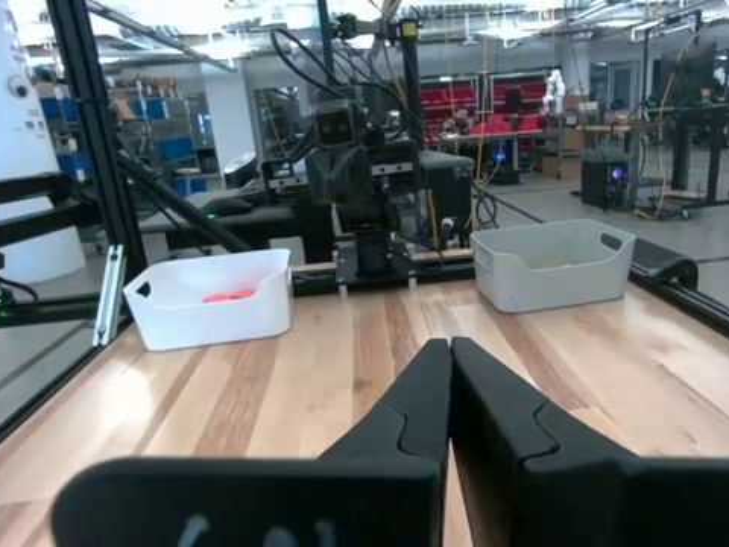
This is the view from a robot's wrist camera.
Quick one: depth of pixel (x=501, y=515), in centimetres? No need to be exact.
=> Roughly 6 cm from the viewpoint.
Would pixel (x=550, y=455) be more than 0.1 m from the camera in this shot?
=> No
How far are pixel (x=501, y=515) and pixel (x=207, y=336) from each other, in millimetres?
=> roughly 607 mm
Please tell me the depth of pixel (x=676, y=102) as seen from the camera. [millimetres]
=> 4089 mm, roughly.
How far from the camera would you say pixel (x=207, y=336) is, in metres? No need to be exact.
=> I'd say 0.63 m.
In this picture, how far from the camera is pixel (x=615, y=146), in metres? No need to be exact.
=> Roughly 4.67 m from the viewpoint.
